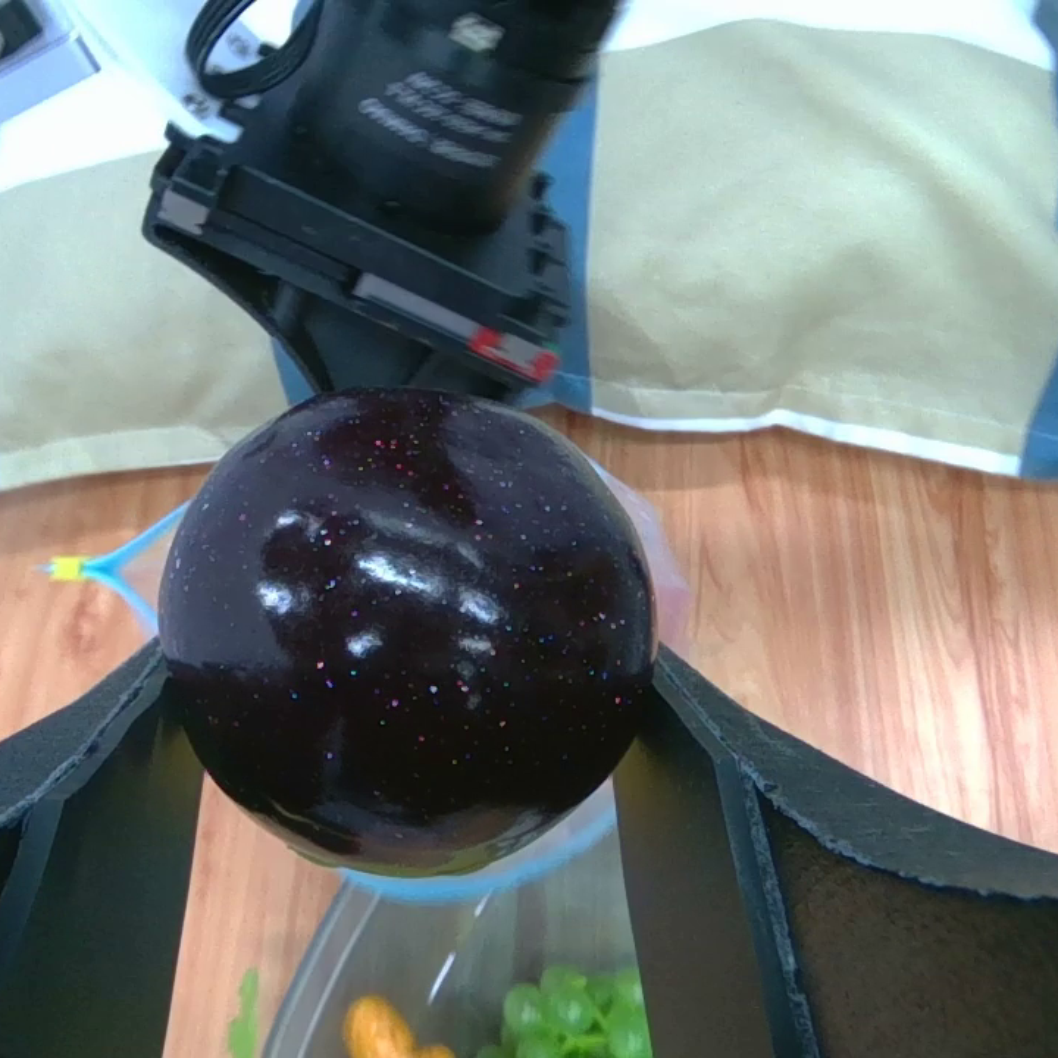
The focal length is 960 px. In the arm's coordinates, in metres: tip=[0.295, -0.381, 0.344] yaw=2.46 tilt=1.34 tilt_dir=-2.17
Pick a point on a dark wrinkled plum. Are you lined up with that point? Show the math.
Dark wrinkled plum: pixel (410, 622)
Where the gripper would land, going straight down: (415, 659)
Offset right in the image ≈ 0.015 m
Offset up in the image ≈ -0.010 m (as if seen from straight overhead; perspective puts the point's pixel above the landing spot)
Image right, in the arm's axes = (cos(yaw), sin(yaw)) = (cos(2.46), sin(2.46)) = (-0.777, 0.630)
Image up, in the arm's axes = (-sin(yaw), cos(yaw)) = (-0.630, -0.777)
Move = offset right × image right + offset up × image up = 0.015 × (-0.777, 0.630) + (-0.010) × (-0.630, -0.777) = (-0.005, 0.017) m
Target = tip + move = (0.295, -0.381) + (-0.005, 0.017) = (0.290, -0.364) m
Length of the move = √((-0.005)² + 0.017²) = 0.018 m
Lined up (within 0.02 m)? 0.018 < 0.02, so yes
